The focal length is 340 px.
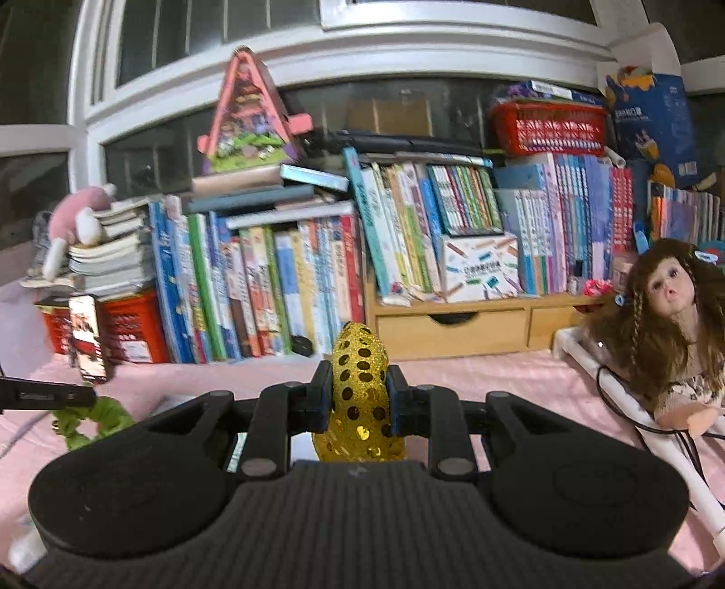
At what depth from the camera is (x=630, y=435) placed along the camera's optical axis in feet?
0.87

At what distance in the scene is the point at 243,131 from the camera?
1.733 feet

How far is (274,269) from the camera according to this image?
1.759 feet

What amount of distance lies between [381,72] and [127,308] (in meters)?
0.65

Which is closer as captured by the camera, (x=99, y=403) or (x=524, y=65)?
(x=99, y=403)

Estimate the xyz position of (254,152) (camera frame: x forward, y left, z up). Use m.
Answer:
(0.530, 0.180, 0.236)

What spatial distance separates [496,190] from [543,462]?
1.758 ft

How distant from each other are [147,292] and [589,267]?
763 millimetres

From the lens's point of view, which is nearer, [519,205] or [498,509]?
[498,509]

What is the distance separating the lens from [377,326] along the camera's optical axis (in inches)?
19.82

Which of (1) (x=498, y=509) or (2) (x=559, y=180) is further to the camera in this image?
(2) (x=559, y=180)

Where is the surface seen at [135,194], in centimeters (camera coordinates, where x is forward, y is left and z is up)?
(77.8, 63.3, 26.9)

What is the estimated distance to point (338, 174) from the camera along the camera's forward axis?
1.618ft

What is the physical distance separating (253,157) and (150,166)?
18.23 inches

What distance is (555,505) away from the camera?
41 mm

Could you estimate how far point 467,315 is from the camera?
0.49 m

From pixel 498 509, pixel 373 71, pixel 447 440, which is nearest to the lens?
pixel 498 509

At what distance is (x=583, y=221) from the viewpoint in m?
0.47

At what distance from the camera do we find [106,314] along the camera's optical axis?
19.56 inches

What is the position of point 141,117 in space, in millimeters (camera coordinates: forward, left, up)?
(616, 529, 419)

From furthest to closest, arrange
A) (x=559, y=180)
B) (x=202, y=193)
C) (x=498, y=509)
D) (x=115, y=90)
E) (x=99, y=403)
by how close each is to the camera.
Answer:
(x=115, y=90)
(x=202, y=193)
(x=559, y=180)
(x=99, y=403)
(x=498, y=509)

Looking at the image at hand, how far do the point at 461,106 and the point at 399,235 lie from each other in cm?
38.8

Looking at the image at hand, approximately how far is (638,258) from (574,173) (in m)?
0.20
